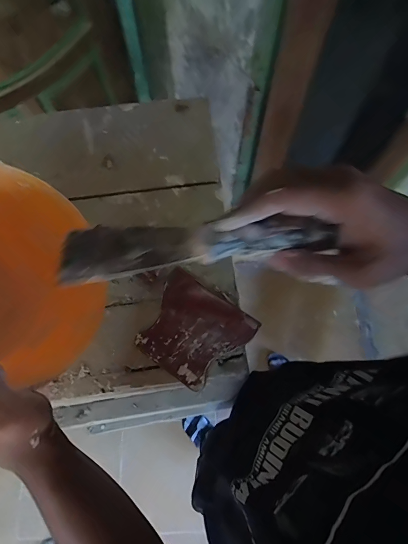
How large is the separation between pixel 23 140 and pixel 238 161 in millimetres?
513

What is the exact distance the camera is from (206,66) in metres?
0.585

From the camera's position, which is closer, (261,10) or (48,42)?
(261,10)

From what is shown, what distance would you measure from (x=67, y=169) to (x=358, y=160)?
2.705 ft

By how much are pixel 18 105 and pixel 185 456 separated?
1383 millimetres

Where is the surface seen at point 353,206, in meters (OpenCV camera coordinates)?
(0.087, -0.038, 0.188)

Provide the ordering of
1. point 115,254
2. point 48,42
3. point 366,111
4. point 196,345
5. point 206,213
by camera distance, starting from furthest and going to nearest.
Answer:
point 48,42 > point 366,111 > point 206,213 > point 196,345 > point 115,254

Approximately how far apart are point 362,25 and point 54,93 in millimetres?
981

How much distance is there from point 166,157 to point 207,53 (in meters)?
0.259

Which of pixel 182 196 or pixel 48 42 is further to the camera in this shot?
pixel 48 42

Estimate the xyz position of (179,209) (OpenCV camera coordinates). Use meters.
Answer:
(-0.031, -0.080, 0.412)

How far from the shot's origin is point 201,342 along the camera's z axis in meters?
0.366

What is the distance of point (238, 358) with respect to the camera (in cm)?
36.8

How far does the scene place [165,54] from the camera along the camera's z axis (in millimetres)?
563

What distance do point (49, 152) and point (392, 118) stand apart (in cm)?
72.8

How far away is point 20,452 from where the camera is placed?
211 mm

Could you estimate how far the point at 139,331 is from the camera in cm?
37.0

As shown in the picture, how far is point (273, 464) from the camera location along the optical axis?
344 mm

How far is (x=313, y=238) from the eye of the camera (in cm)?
21.2

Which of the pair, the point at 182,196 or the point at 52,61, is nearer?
the point at 182,196

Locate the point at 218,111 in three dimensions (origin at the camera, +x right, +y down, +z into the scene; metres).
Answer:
(0.029, -0.337, 0.682)

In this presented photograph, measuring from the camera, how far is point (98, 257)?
213 mm

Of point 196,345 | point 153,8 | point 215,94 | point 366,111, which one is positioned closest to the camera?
point 196,345
